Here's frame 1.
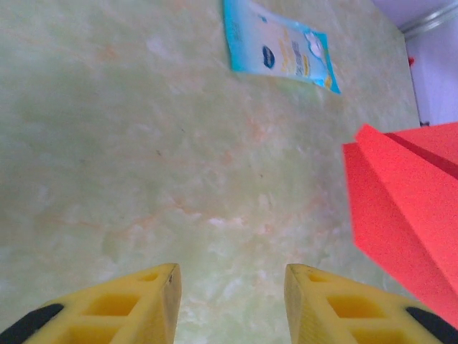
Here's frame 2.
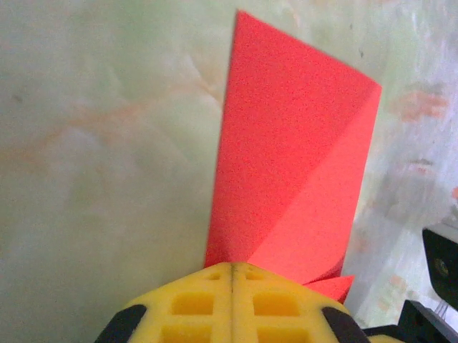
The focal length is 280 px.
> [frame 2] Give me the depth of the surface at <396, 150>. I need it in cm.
19.3 cm
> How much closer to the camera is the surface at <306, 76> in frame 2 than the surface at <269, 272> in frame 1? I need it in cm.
15.4 cm
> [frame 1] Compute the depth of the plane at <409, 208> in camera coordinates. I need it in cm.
22.4 cm
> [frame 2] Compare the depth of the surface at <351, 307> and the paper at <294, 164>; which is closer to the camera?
the paper at <294, 164>
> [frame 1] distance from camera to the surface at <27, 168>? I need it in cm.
15.9 cm
